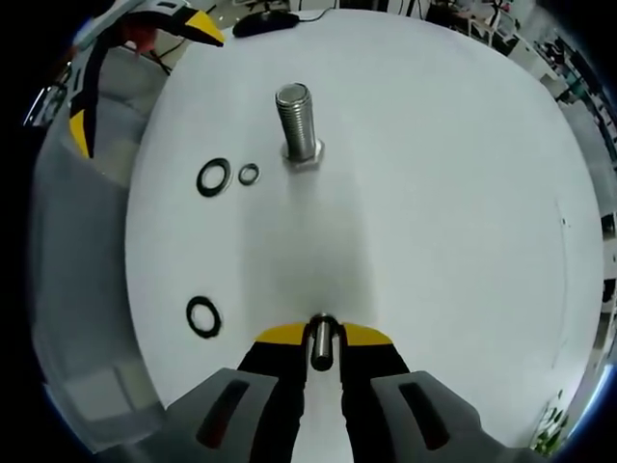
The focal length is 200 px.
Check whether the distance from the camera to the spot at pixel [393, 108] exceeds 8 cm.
Yep
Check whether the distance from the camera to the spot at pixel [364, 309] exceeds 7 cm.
Yep
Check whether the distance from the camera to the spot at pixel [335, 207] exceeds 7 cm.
Yep
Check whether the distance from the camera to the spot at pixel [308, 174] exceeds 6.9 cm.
Yep
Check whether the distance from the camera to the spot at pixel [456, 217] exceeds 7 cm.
Yep
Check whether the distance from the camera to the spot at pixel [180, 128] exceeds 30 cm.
Nope
